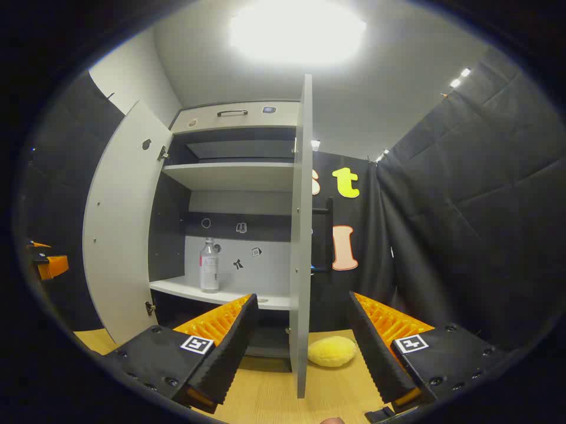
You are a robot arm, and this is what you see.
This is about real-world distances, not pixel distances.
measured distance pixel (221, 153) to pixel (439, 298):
129.9 cm
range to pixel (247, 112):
57.3 cm
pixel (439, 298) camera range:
58.2 cm
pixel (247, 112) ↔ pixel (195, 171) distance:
29.9 cm
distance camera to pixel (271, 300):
50.3 cm
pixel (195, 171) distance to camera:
59.9 cm
